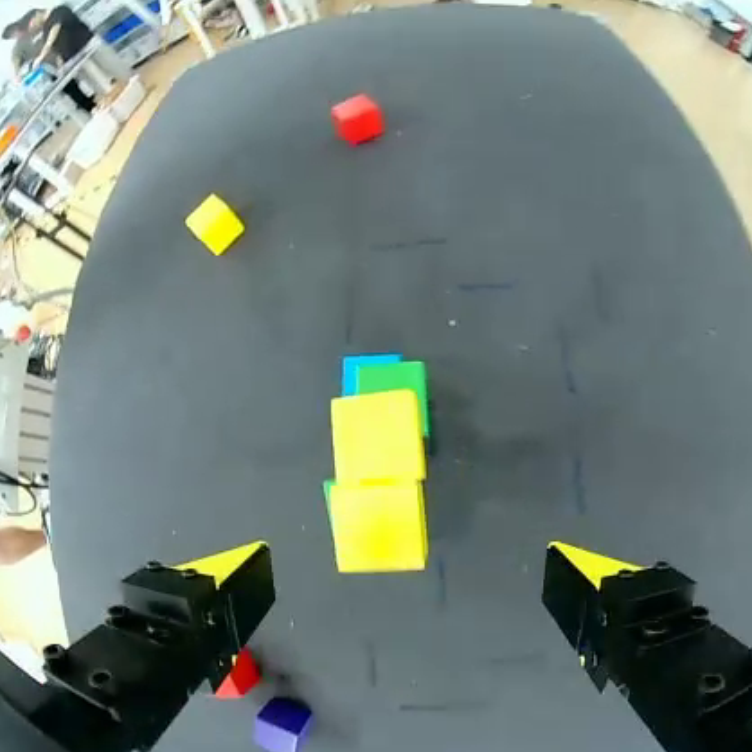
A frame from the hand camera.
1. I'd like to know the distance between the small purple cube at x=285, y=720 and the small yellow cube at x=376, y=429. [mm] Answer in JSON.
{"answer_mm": 210}
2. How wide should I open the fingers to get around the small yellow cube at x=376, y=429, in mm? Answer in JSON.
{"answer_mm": 31}
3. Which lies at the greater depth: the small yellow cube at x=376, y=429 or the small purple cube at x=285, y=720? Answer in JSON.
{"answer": "small purple cube"}
